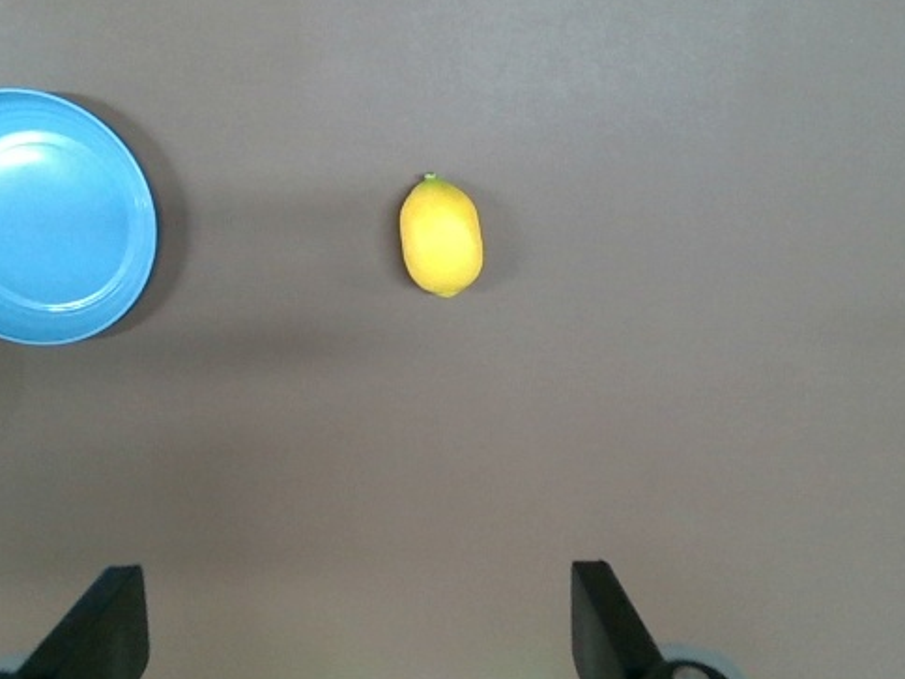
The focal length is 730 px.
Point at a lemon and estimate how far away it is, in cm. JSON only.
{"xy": [438, 217], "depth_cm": 52.6}
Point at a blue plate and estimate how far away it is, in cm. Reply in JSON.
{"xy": [23, 199], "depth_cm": 58.1}
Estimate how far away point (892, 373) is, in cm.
61.4
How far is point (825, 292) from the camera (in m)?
0.597
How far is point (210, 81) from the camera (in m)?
0.561
